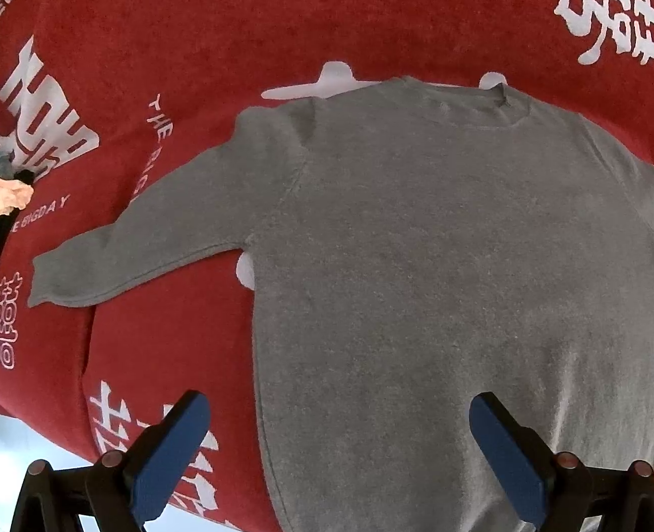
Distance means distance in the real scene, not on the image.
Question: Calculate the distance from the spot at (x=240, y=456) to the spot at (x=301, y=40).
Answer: 42.5 centimetres.

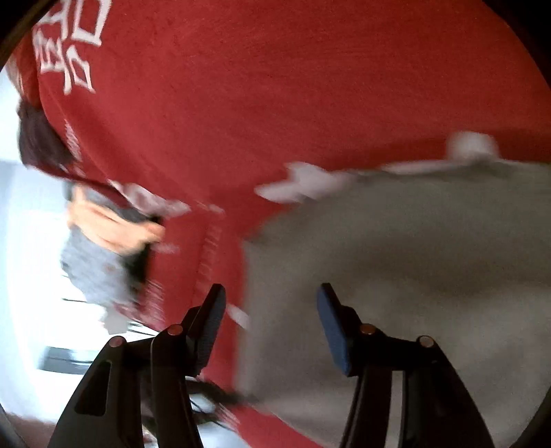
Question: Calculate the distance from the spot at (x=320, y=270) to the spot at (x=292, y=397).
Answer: 13.7 centimetres.

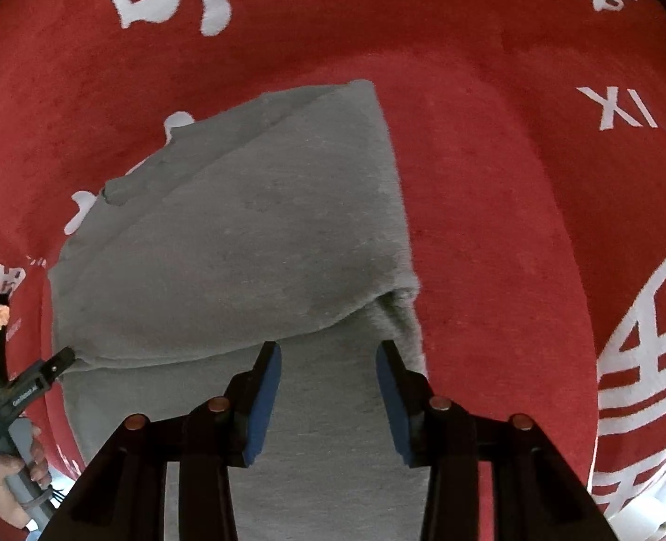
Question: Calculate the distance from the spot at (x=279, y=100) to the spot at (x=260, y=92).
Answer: 5.0 centimetres.

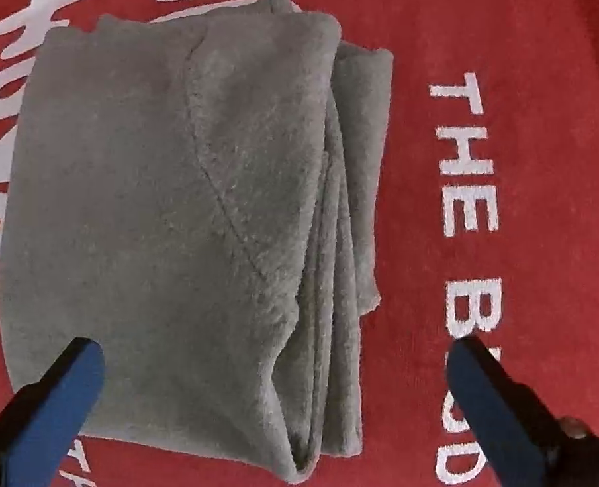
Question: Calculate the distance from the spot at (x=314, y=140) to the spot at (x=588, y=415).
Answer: 26.0 centimetres.

